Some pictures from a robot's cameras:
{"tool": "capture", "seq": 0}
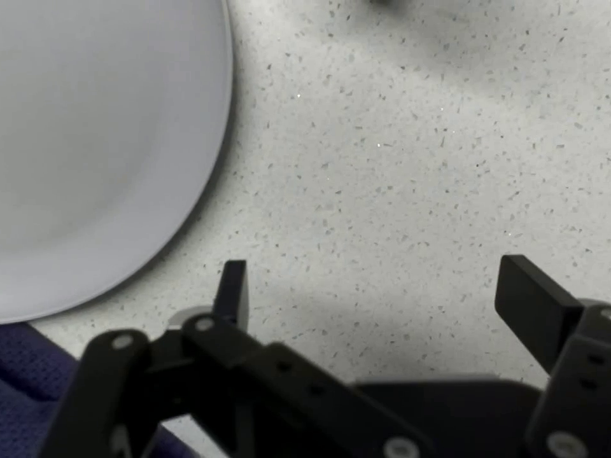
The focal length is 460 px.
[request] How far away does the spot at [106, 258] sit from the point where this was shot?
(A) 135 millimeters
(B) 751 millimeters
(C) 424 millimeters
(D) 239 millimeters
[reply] (D) 239 millimeters
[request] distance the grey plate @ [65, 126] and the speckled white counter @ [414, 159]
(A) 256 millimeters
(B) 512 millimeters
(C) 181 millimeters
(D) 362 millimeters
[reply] (C) 181 millimeters
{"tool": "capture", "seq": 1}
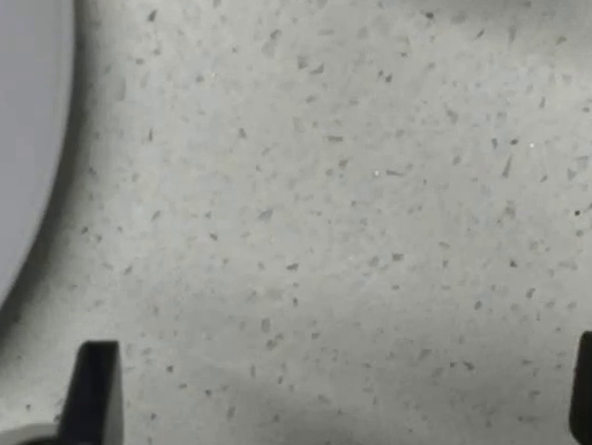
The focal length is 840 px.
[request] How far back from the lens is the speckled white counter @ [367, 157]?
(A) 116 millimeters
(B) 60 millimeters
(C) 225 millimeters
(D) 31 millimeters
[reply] (C) 225 millimeters
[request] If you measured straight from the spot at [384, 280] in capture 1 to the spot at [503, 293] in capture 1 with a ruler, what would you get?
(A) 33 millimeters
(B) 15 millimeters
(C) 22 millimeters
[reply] (A) 33 millimeters
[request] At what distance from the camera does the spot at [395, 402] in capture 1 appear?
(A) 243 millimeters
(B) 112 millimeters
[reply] (A) 243 millimeters
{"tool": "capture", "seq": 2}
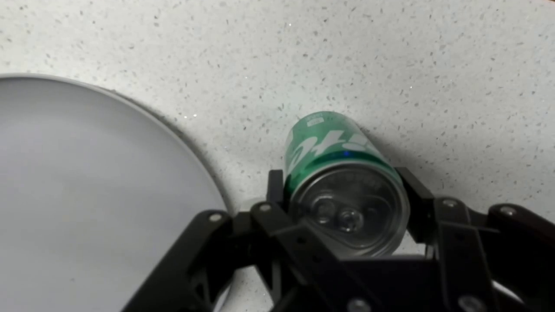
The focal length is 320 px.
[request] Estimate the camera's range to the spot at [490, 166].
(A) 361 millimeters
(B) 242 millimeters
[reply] (B) 242 millimeters
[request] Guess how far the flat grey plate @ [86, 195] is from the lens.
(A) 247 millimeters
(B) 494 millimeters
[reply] (A) 247 millimeters
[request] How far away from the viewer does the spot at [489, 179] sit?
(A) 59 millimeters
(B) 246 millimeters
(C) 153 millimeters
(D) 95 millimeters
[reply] (B) 246 millimeters
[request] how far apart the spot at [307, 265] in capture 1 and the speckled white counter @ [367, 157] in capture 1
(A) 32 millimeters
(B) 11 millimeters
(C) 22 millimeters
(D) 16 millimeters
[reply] (A) 32 millimeters
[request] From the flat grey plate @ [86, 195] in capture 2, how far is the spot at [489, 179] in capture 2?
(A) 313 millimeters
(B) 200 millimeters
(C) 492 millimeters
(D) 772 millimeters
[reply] (A) 313 millimeters
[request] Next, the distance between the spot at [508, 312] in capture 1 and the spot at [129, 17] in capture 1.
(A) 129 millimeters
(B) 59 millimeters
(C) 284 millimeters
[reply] (A) 129 millimeters
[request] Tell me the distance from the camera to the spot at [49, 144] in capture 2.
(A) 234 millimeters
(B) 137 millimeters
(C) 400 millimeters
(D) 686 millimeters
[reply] (A) 234 millimeters
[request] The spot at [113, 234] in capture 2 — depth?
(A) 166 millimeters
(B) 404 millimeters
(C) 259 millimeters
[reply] (C) 259 millimeters
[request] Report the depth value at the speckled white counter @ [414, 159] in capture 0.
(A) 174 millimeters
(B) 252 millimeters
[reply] (B) 252 millimeters
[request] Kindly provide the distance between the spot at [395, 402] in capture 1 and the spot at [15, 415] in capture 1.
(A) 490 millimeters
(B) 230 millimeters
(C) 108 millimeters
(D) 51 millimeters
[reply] (C) 108 millimeters
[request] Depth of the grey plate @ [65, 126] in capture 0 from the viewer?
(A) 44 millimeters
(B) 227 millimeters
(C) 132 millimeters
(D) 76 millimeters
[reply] (B) 227 millimeters
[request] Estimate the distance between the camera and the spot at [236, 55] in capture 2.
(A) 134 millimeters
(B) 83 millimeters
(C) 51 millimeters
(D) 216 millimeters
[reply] (D) 216 millimeters
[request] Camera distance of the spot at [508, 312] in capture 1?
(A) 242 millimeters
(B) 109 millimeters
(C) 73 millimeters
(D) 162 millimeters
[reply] (A) 242 millimeters
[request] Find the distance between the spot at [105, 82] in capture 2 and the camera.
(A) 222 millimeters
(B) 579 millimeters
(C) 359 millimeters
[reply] (A) 222 millimeters
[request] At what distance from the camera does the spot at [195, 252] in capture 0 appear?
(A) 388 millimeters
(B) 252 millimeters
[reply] (B) 252 millimeters
